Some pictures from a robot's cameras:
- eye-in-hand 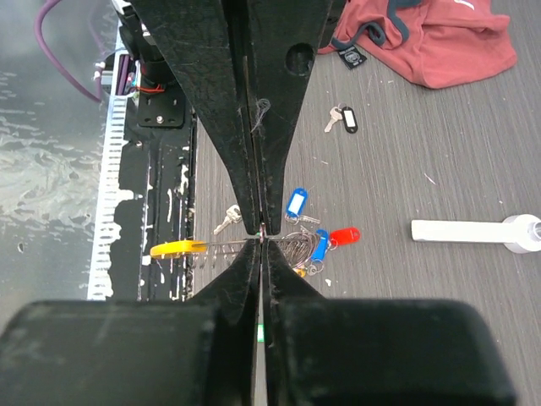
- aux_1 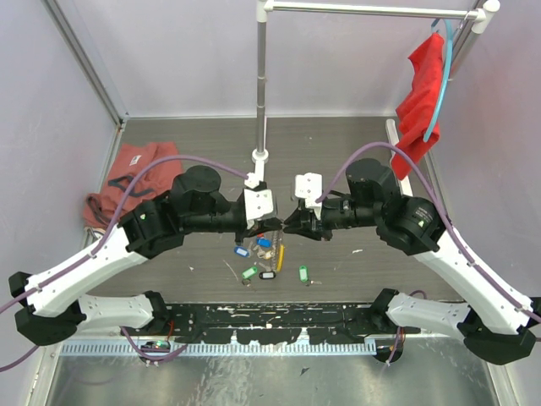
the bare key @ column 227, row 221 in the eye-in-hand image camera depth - 18.9 inches
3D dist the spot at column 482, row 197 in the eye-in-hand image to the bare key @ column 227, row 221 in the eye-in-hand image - 16.1 inches
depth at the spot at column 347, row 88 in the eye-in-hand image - 22.3 inches
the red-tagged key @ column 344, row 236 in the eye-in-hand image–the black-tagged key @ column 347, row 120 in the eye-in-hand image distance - 7.5 inches
